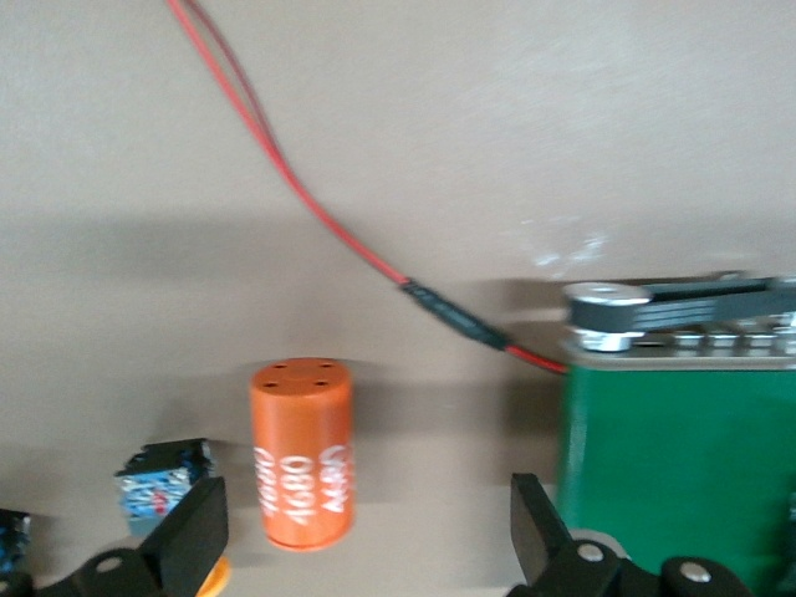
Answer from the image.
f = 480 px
how far should the hand go to the side and up or down to be in front of the dark-bodied button
(Unit: inches) Answer in JSON. Positive means right and down. -> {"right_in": 4.7, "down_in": -1.8}
How much left-right adjustment before the fingers are lined up with the orange cylinder in inches? Answer in JSON. Count right as positive. -> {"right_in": -1.3}
The dark-bodied button — how far ahead of the fingertips along the approach axis in inches? Answer in JSON. -> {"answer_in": 1.0}
Tell me how much farther the gripper must advance to line up with the orange cylinder. (Unit: inches) Answer in JSON. -> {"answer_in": 1.8}
